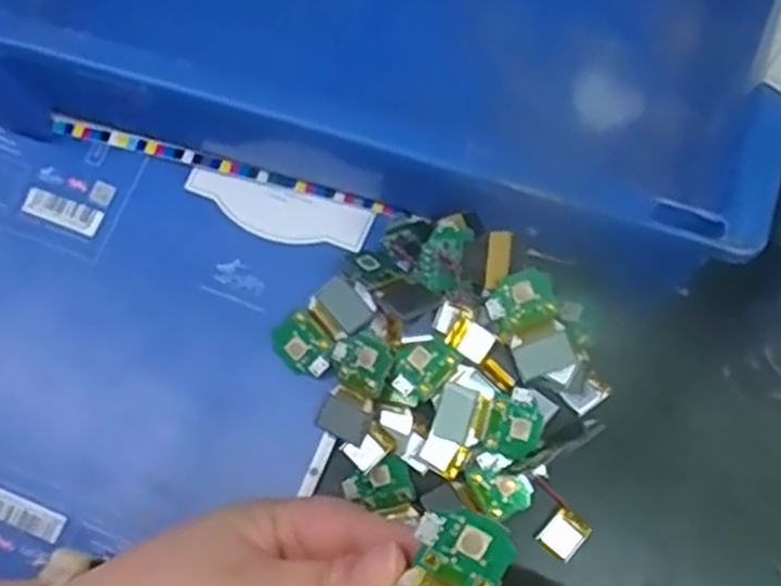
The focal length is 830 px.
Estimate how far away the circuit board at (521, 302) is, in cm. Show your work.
Opposite edges: (485, 303), (556, 303)
Actual size ~ 2.7 cm
Size in the image = 556 - 485 = 71 px
Depth = focal length * actual size / size in the image = 830 * 2.7 / 71 = 31.6 cm
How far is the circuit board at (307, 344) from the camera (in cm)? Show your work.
Opposite edges: (283, 320), (327, 372)
Actual size ~ 2.6 cm
Size in the image = sqrt((327 - 283)**2 + (372 - 320)**2) = 68 px
Depth = focal length * actual size / size in the image = 830 * 2.6 / 68 = 31.7 cm
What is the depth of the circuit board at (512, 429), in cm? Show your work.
Opposite edges: (517, 388), (517, 461)
Actual size ~ 2.7 cm
Size in the image = 461 - 388 = 73 px
Depth = focal length * actual size / size in the image = 830 * 2.7 / 73 = 30.7 cm
